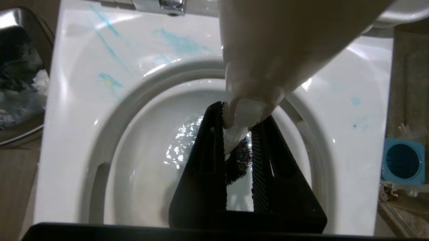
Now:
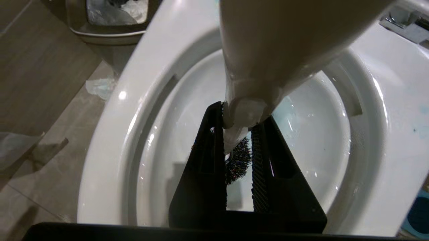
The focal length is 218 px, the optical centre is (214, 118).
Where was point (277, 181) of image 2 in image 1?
on the gripper
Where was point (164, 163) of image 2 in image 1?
out of view
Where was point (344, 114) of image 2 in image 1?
[289, 121]
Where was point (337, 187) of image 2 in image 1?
hidden
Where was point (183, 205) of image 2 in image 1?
on the gripper
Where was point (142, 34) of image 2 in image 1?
hidden
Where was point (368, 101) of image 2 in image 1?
[303, 111]
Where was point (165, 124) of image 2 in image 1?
[117, 211]
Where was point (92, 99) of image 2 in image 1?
hidden
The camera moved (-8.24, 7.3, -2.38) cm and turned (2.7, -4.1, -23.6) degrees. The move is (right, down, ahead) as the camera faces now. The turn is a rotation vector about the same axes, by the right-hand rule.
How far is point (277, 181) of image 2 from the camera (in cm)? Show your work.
Same point in image 1: it moves with the camera, so can't triangulate
Depth by eye ~ 8.1 cm
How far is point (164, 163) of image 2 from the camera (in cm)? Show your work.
Same point in image 1: out of view, so can't triangulate
Depth by eye ~ 33.4 cm
